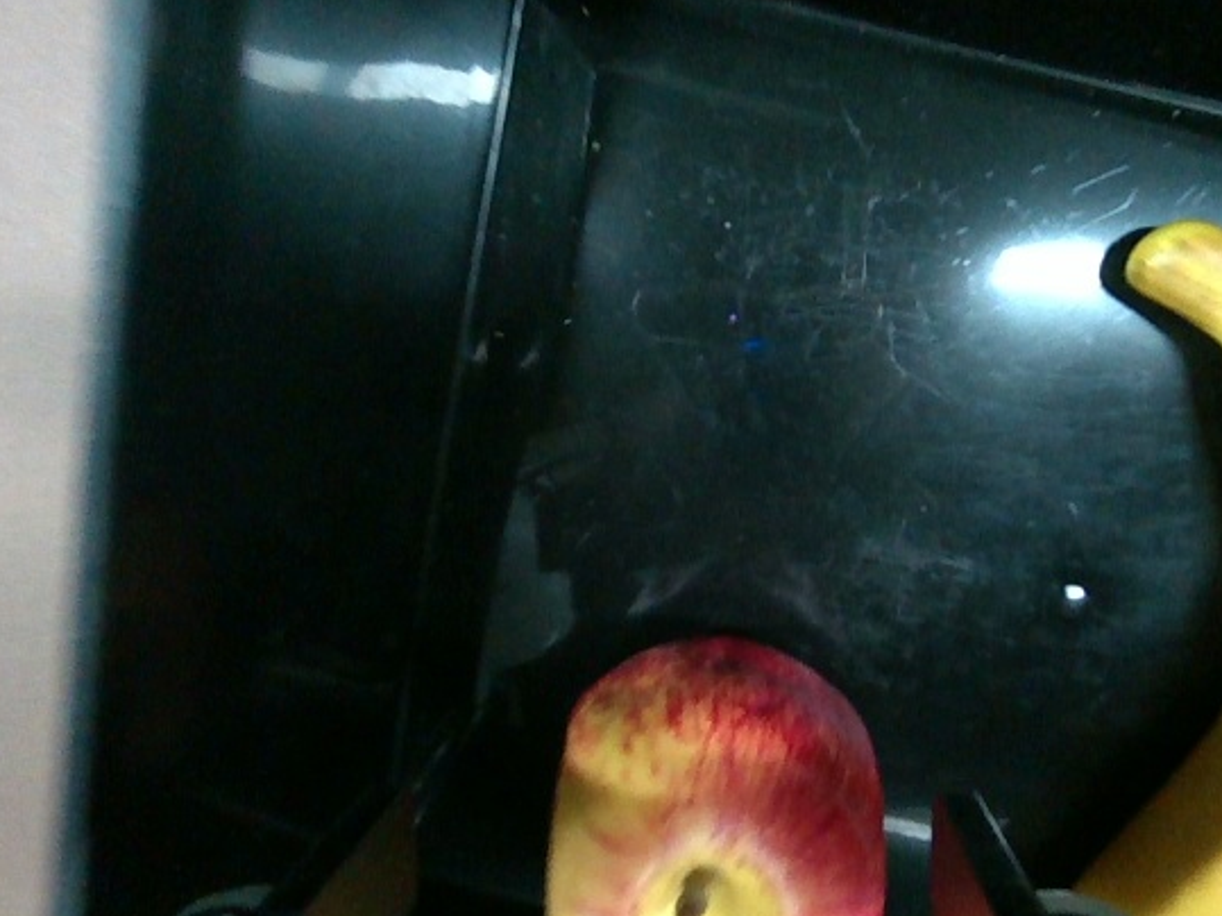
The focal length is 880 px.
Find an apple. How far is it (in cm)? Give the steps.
Location: (715, 833)
Edge pixels: (549, 838), (885, 838)
Span in pixels = 885 - 549 = 336 px
Real span: about 5.9 cm
Depth = focal length * real span / span in pixels = 880 * 5.9 / 336 = 15.5 cm
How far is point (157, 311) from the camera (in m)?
0.10
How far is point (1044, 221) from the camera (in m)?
0.18
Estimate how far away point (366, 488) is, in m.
0.17
